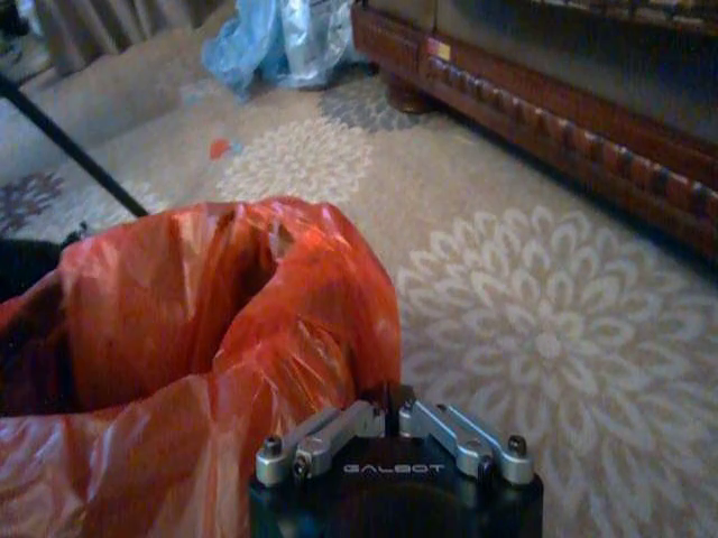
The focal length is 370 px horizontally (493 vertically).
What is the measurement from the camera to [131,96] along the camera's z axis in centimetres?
114.9

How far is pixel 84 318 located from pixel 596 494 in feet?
1.546

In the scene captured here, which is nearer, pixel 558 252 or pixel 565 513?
pixel 565 513

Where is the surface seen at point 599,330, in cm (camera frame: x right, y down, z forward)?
(31.1, 5.4, 47.7)

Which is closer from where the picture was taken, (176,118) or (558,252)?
(558,252)

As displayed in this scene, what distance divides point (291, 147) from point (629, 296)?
2.222 feet

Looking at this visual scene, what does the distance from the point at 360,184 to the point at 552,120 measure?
1.133ft

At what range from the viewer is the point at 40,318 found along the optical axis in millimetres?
241

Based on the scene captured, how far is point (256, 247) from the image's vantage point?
0.869ft

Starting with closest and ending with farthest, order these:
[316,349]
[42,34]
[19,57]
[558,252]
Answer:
[316,349], [558,252], [42,34], [19,57]

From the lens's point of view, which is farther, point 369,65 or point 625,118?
point 369,65

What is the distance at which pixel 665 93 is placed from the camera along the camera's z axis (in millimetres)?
410

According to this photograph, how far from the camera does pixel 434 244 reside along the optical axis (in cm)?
60.4

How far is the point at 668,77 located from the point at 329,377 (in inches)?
18.23

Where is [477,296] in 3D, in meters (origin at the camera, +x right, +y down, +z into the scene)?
(0.167, 0.023, 0.532)

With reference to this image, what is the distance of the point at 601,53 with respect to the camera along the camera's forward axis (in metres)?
0.450

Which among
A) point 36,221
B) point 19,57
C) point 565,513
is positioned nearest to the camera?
point 565,513

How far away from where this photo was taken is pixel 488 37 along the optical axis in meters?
0.579

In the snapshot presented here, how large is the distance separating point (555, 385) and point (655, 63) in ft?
0.971

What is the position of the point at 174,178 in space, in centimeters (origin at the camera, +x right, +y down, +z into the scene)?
(-42.6, -16.4, 82.6)

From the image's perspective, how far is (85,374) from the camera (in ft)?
0.828

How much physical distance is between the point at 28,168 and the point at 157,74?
0.449 metres

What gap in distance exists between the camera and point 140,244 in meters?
0.260
